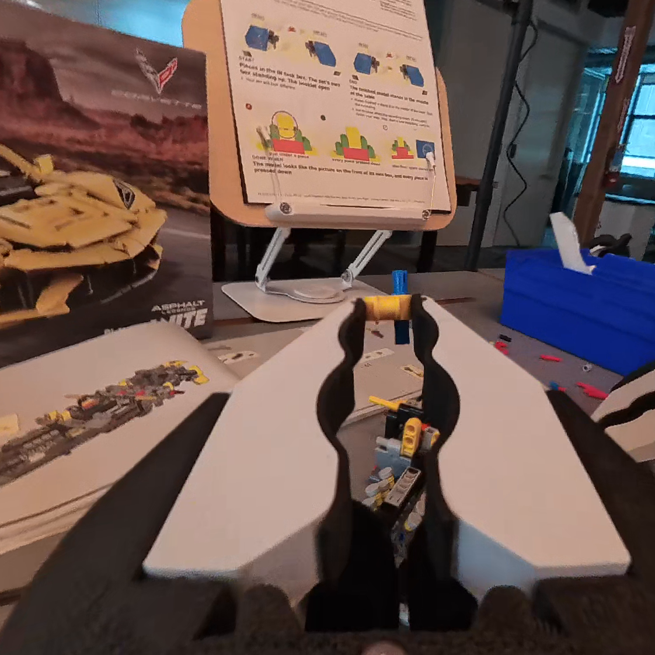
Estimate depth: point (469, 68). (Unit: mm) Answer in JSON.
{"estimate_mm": 4724}

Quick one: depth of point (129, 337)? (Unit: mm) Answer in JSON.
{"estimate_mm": 435}

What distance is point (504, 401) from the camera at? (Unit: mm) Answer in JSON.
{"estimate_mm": 87}

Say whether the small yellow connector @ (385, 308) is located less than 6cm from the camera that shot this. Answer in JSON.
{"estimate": false}

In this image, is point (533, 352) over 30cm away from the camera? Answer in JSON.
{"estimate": true}

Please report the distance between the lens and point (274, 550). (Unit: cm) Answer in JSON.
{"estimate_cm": 6.6}

